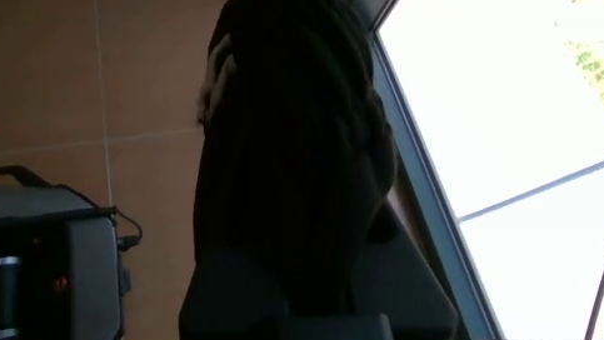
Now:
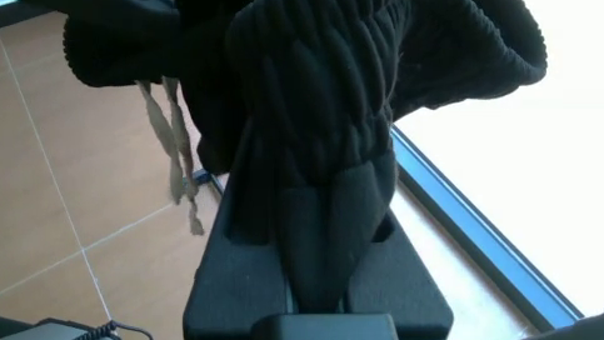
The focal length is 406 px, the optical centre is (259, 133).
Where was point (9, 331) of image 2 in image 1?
[32, 183]
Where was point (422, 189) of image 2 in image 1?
[417, 198]
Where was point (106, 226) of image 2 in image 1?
[133, 127]
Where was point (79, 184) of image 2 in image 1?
[121, 82]
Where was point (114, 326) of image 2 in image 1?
[115, 212]
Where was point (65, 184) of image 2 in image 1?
[110, 78]
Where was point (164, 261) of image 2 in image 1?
[171, 175]
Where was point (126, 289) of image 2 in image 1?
[133, 185]
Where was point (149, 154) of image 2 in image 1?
[189, 78]
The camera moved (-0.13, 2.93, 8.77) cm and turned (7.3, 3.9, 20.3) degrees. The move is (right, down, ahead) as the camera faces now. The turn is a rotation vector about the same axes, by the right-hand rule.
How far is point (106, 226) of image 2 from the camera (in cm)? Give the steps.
Match in image 1: (133, 127)
Lens distortion: small
Corrected for the turn = (133, 127) rotated by (-7.3, -3.9, -20.3) degrees = (116, 229)
Shift in x = 116 - 106 = 10 px
Pixels from centre = 116 - 259 = -143 px
Depth = (focal length * move right - pixels from centre * move ahead) / shift = (406 * (-0.13) - (-143) * 8.77) / 10 = (-52.78 - (-1254.11)) / 10 = 1201.33 / 10 = 120.1 cm
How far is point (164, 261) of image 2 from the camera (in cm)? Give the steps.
Match in image 1: (171, 175)
Lens distortion: small
Corrected for the turn = (171, 175) rotated by (-7.3, -3.9, -20.3) degrees = (170, 263)
Shift in x = 170 - 164 = 6 px, too small to triangulate
Depth by eye: about 114.7 cm
